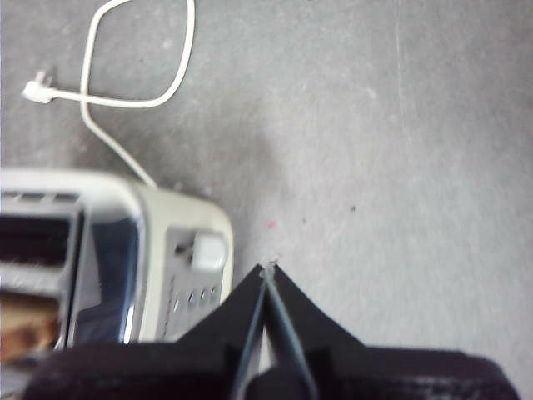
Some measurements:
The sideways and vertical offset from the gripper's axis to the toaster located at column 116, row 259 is 10.4 centimeters left and 5.6 centimeters down.
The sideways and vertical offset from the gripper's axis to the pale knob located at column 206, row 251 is 5.3 centimeters left and 7.5 centimeters down.
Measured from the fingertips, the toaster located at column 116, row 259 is 15.7 centimeters away.
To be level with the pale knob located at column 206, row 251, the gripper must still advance 15.0 centimeters.
